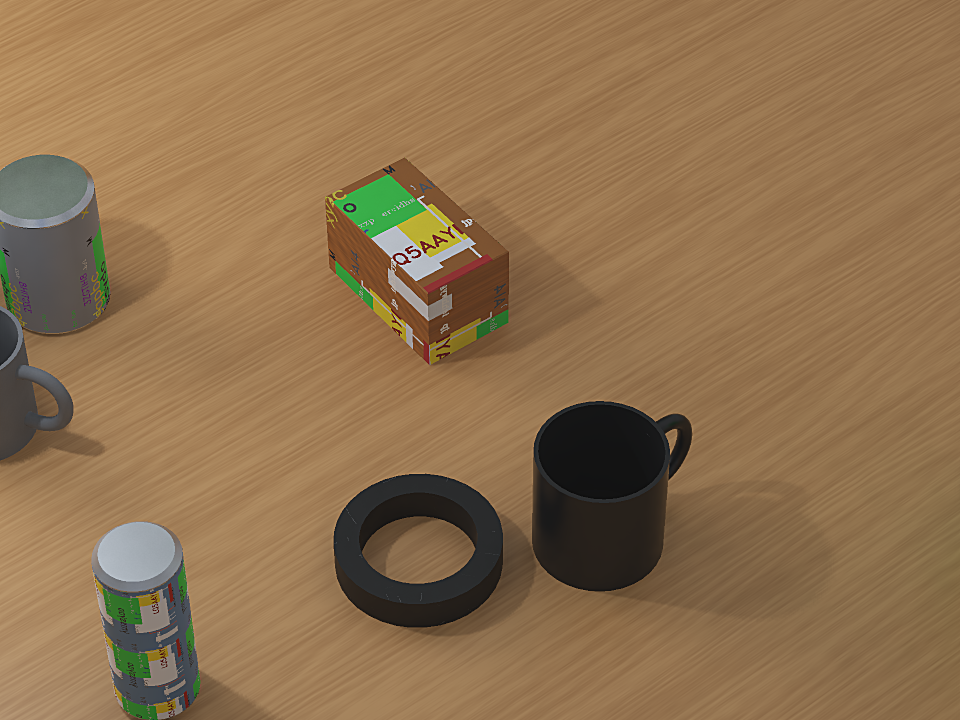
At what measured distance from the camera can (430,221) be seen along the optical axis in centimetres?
176.3

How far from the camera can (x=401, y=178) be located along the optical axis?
1.794 meters

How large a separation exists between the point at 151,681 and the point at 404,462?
263 millimetres

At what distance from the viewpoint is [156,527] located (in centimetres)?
148.9

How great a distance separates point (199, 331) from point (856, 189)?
19.70 inches

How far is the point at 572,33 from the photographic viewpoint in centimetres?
201.8

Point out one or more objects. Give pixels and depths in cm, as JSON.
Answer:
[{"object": "mug", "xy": [603, 469], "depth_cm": 166.5}, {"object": "can", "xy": [51, 245], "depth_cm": 172.2}]

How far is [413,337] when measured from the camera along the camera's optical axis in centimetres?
176.5

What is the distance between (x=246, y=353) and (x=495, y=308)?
17.7 centimetres

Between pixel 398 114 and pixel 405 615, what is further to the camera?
pixel 398 114

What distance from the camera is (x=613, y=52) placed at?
6.567ft

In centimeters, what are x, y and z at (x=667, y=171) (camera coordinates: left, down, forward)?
(-14.1, -14.2, 190.4)

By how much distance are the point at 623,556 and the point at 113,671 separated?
32.6 centimetres

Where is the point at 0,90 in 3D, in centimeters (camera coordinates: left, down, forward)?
(37.3, -20.9, 197.2)

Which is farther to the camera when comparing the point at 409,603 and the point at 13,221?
the point at 13,221

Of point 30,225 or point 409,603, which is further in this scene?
point 30,225

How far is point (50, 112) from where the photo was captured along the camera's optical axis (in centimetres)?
195.3

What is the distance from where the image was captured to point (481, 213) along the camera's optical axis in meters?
1.873
